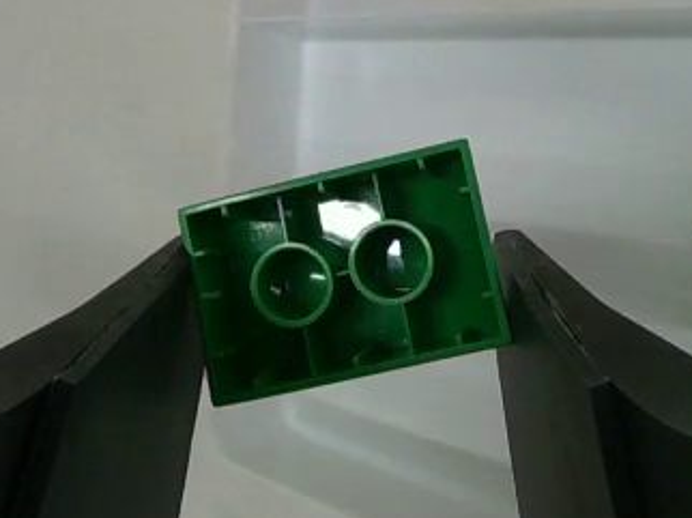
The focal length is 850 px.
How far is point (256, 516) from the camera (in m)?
0.34
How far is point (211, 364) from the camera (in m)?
0.13
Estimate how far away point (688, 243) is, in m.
0.23
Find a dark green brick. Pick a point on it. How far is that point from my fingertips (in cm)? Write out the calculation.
Where the fingertips would meet: at (352, 251), depth ≈ 14.9 cm
Dark green brick: at (342, 274), depth ≈ 13.5 cm
Forward = object depth − fingertip depth = 13.5 − 14.9 = -1.4 cm
Right of the fingertips ≈ -0.1 cm
Down from the fingertips ≈ 0.2 cm
Total distance = √(forward² + right² + down²) = √((-1.4)² + (-0.1)² + 0.2²) = 1.4 cm
